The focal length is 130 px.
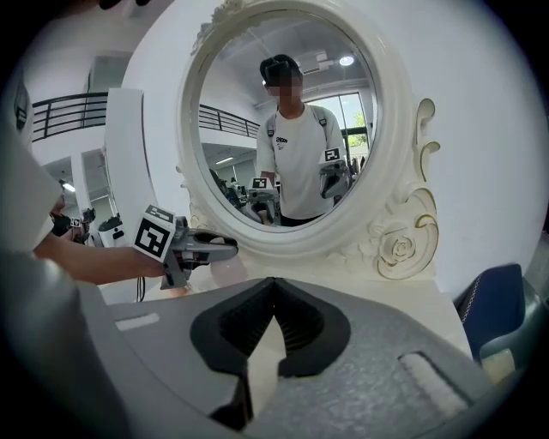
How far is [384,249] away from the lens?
0.184 metres

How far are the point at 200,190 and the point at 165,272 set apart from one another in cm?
23.7

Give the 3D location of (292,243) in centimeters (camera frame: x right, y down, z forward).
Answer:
(3.7, 5.6, 26.3)

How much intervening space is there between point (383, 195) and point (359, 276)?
0.169m

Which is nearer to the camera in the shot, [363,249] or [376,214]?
[376,214]

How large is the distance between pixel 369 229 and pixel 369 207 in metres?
0.040

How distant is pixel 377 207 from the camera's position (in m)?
0.172

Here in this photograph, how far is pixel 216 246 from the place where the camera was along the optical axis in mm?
234

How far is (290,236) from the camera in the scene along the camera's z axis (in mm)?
276

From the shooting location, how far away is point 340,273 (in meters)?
0.244

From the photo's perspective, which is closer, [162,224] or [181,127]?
[162,224]

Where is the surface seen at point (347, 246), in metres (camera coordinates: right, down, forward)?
(0.135, 0.055, 0.220)

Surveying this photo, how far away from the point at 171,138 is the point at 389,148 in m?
0.594

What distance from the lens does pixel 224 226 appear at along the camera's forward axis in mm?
332

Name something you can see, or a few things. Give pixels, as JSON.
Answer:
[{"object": "blue chair", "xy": [502, 303]}]

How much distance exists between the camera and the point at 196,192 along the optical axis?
1.124 ft

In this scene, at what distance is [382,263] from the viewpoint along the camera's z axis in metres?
0.192

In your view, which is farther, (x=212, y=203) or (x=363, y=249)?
(x=212, y=203)
